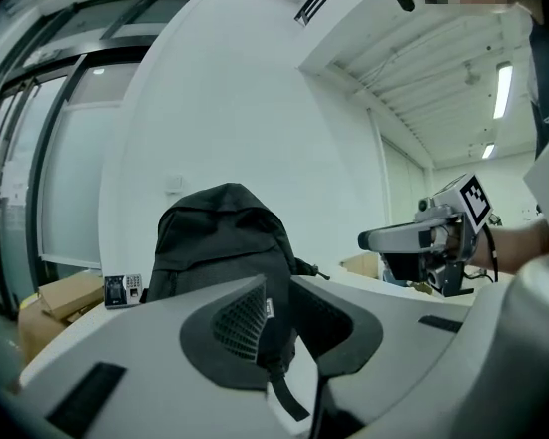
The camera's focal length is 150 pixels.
> Would the backpack near (220, 242) be more than 0.1 m from the camera in this shot? True or false?
True.
> Would the spot at pixel (261, 145) be more than 0.4 m from the camera in this shot? True or false?
True.
> Would the spot at pixel (336, 119) be more than 0.51 m from the camera in this shot? True or false?
True.
> Would the spot at pixel (307, 152) be more than 0.6 m from the camera in this shot? True or false?
True.
> Would the spot at pixel (334, 268) be more than 0.33 m from the camera in this shot? True or false?
True.
> Would the spot at pixel (336, 207) be more than 2.5 m from the camera in this shot? True or false?
False.
> Roughly how far is the spot at pixel (334, 268) from the backpack near (220, 242) in the actual scene (m)?
0.667 m.
